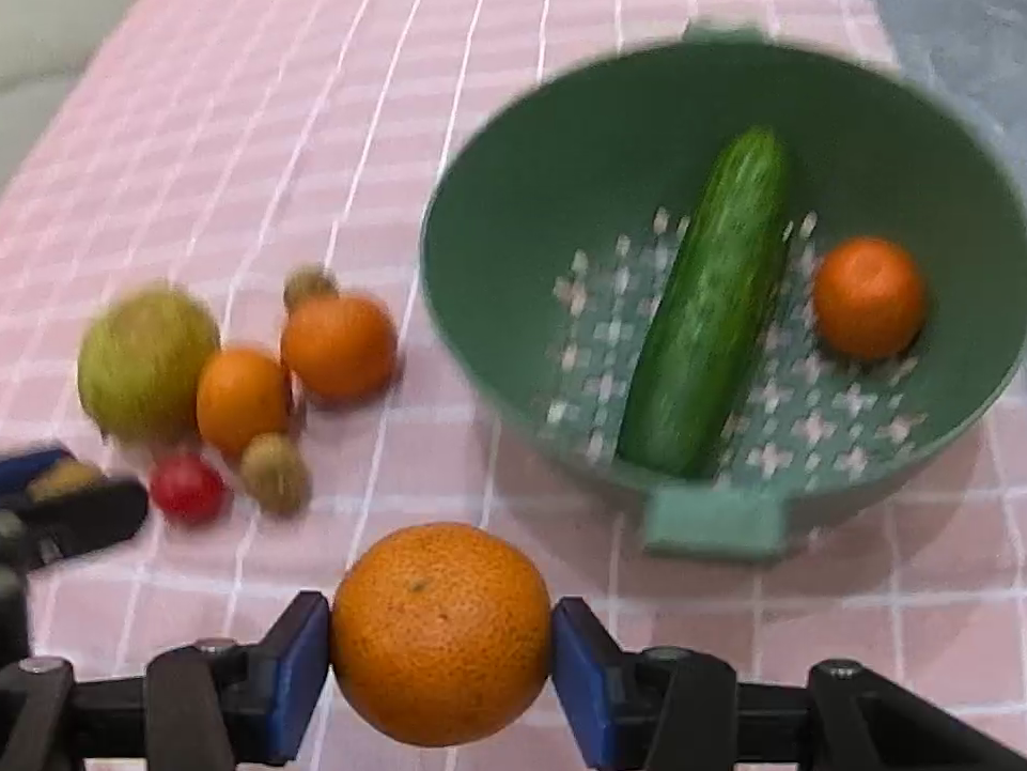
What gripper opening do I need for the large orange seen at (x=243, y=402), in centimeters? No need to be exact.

Roughly 4 centimeters

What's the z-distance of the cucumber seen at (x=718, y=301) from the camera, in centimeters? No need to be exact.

Roughly 25 centimeters

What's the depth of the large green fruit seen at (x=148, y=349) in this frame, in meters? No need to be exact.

Roughly 0.30 meters

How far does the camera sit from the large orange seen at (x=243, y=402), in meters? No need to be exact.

Roughly 0.30 meters

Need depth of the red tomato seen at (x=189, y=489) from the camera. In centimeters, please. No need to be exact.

Roughly 30 centimeters

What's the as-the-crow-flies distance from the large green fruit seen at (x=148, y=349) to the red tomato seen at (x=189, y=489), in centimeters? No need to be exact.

Roughly 6 centimeters

